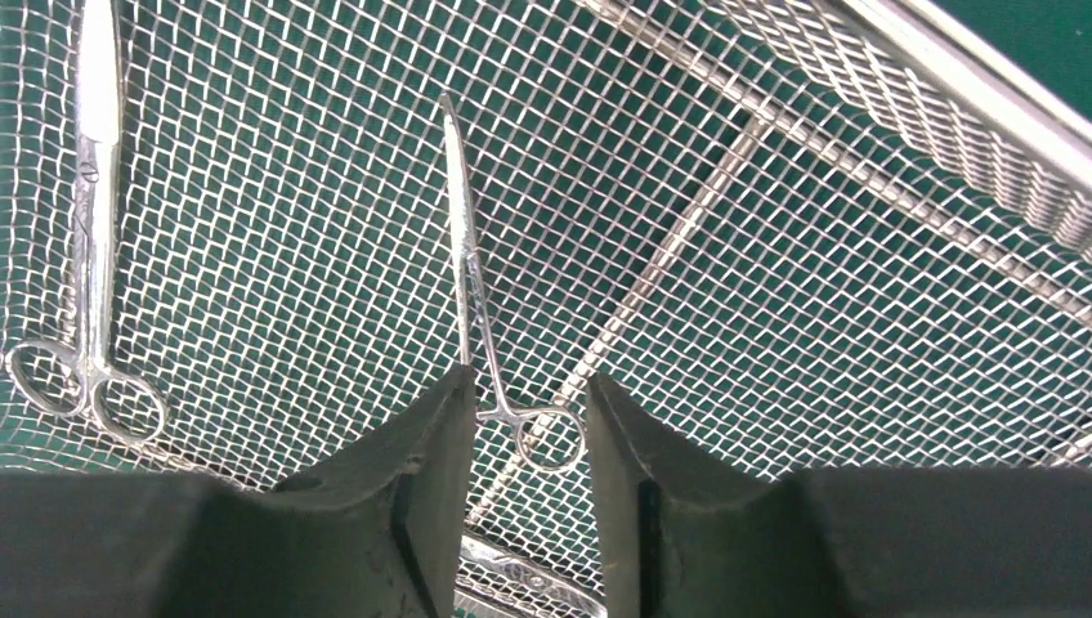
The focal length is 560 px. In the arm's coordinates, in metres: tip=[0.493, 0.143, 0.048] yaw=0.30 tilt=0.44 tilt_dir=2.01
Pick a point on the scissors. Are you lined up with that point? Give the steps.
Scissors: pixel (85, 357)
Where the gripper would land: (534, 338)
Gap right in the picture ≈ -0.151 m
Gap up in the picture ≈ -0.012 m
Picture right, in the arm's axes = (cos(yaw), sin(yaw)) = (cos(0.30), sin(0.30)) = (0.955, 0.296)
Picture up, in the arm's axes = (-sin(yaw), cos(yaw)) = (-0.296, 0.955)
Move = gap right · picture right + gap up · picture up = -0.151 · (0.955, 0.296) + (-0.012) · (-0.296, 0.955) = (-0.141, -0.056) m
Goal = tip + move = (0.493, 0.143) + (-0.141, -0.056) = (0.352, 0.087) m
Length of the move = √((-0.141)² + (-0.056)²) = 0.152 m
Lined up (within 0.02 m)? 0.152 ≥ 0.02, so no
